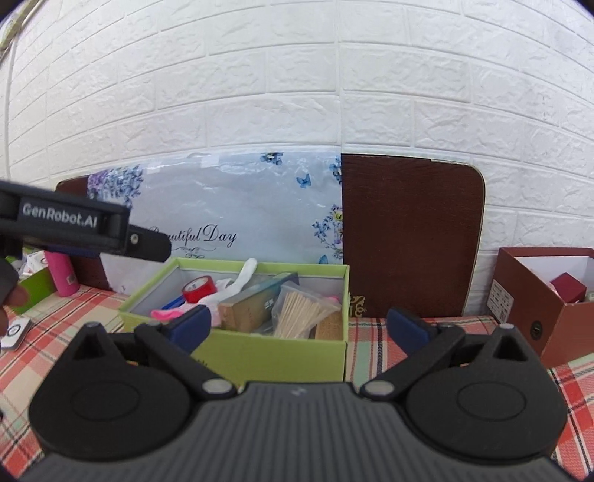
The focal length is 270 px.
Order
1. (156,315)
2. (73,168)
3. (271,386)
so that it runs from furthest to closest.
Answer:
(73,168)
(156,315)
(271,386)

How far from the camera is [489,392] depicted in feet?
0.148

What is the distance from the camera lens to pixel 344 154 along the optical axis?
35.2 cm

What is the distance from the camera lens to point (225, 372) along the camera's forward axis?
11.32 inches

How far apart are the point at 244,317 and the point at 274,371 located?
0.071 metres

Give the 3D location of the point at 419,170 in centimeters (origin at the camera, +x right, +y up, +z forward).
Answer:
(16.5, 9.3, 34.0)

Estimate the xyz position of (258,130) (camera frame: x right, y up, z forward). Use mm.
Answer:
(-57, 159, 377)

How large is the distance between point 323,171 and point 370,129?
9.1 centimetres

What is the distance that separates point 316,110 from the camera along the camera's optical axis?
355mm

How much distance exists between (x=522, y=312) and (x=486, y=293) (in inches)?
4.94

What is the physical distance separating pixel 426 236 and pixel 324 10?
36.6 cm

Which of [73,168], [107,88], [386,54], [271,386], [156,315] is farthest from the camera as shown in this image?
[73,168]

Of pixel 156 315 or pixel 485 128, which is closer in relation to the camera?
pixel 156 315

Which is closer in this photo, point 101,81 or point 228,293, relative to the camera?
point 228,293

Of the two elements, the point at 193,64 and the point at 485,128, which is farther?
the point at 193,64

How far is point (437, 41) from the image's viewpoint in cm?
28.6

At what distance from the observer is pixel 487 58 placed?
0.903 feet

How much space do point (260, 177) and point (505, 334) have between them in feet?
1.147

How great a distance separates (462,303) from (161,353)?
0.446 m

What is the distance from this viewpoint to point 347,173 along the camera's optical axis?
0.358m

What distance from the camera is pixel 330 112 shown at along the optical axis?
35.3 cm

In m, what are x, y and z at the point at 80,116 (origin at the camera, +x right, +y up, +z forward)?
(-0.466, 0.263, 0.409)

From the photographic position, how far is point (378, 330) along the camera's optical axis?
1.231ft
